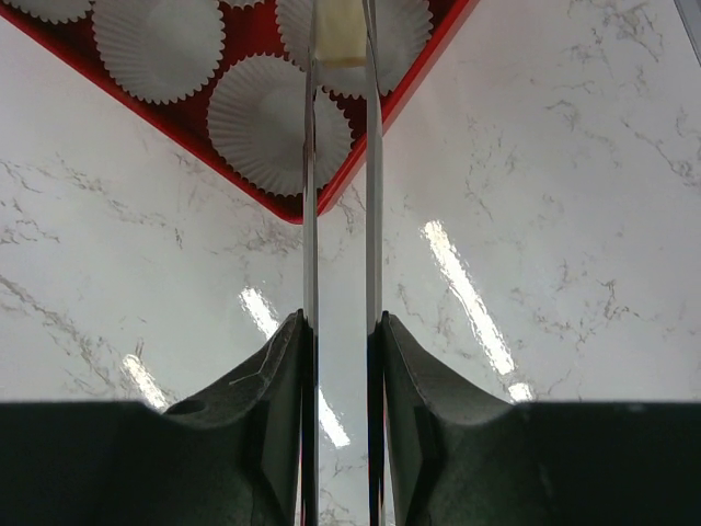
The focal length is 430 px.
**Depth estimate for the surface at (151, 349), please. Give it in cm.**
29.2 centimetres

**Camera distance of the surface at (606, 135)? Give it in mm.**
240 millimetres

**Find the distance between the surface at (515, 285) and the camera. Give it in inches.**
10.3 inches

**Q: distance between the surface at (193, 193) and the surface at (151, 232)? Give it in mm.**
39 millimetres

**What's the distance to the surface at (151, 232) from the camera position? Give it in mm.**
276 millimetres

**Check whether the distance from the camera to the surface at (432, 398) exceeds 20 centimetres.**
no

